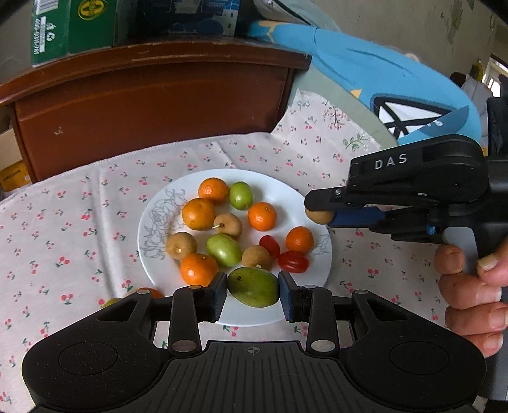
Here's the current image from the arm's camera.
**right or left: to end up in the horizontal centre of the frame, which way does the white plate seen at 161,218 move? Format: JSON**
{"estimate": "right"}

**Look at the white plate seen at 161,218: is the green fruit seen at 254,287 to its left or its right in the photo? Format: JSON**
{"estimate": "right"}

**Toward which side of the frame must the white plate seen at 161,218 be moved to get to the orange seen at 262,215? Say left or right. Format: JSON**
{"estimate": "right"}

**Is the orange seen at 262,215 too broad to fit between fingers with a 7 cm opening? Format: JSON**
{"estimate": false}

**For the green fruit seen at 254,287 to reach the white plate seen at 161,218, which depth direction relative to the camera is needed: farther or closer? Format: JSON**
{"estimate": "farther"}

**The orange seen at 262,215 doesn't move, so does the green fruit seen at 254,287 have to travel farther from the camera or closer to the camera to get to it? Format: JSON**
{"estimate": "farther"}

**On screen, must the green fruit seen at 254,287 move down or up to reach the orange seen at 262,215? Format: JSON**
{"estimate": "up"}

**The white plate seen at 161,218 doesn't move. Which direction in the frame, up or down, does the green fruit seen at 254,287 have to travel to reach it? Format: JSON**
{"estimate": "up"}

